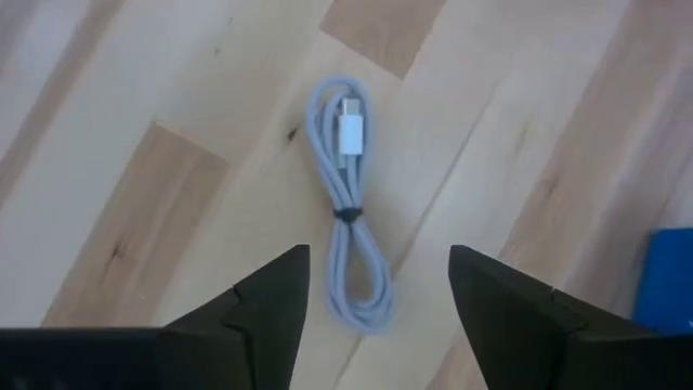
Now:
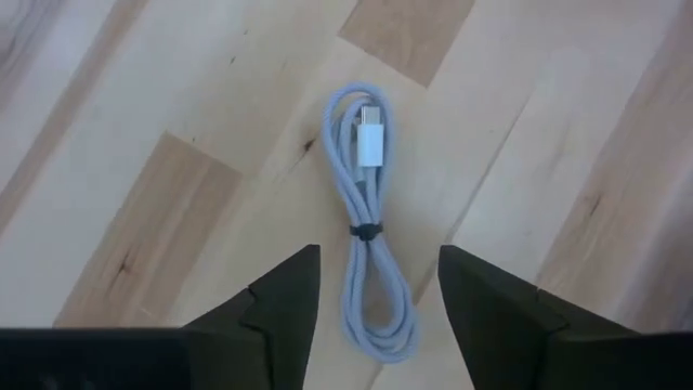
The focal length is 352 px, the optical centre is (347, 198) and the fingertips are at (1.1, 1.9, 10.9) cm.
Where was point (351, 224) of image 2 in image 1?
[334, 208]
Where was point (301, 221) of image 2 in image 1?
[286, 206]
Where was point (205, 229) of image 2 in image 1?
[195, 215]
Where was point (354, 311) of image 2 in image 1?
[338, 287]
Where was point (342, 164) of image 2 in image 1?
[325, 152]
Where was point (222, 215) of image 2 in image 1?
[211, 202]
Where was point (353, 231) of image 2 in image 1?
[336, 214]
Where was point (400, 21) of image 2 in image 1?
[377, 17]
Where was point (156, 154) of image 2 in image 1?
[143, 144]
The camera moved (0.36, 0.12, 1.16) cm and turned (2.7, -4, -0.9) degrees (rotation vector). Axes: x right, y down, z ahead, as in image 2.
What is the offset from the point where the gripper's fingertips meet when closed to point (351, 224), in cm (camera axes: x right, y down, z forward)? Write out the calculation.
Same point in image 1: (334, 208)
Lens distortion: small
Corrected for the turn = (334, 208) rotated by (-2.7, 4, 0.9) degrees = (358, 225)
Shift in x = 358 - 351 = 7 px, too small to triangulate
Estimated depth ≈ 15.0 cm
Right of the camera = (x - centre x) * depth / focal length = (351 - 347) * 15.0 / 352 = 0.2 cm
Down from the camera = (y - centre y) * depth / focal length = (224 - 198) * 15.0 / 352 = 1.1 cm
From the fingertips = (right, down, depth) - fingertips = (0.2, 1.1, 15.0) - (1.1, 1.9, 10.9) = (-0.9, -0.8, 4.1) cm
Between the fingers? no
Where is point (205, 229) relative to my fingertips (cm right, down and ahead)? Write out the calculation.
Same point in image 1: (195, 215)
Lens distortion: small
Corrected for the turn = (195, 215) rotated by (-2.7, 4, 0.9) degrees = (223, 229)
Shift in x = 223 - 205 = 18 px
Pixels from centre = 223 - 347 = -124 px
Depth = (focal length * move right - pixels from centre * move ahead) / shift = (352 * 0.36 - (-124) * 1.16) / 18 = (126.72 - (-143.84)) / 18 = 270.56 / 18 = 15.0 cm
Right of the camera = (x - centre x) * depth / focal length = (205 - 347) * 15.0 / 352 = -6.1 cm
Down from the camera = (y - centre y) * depth / focal length = (229 - 198) * 15.0 / 352 = 1.3 cm
From the fingertips = (right, down, depth) - fingertips = (-6.1, 1.3, 15.0) - (1.1, 1.9, 10.9) = (-7.2, -0.6, 4.1) cm
Between the fingers? no
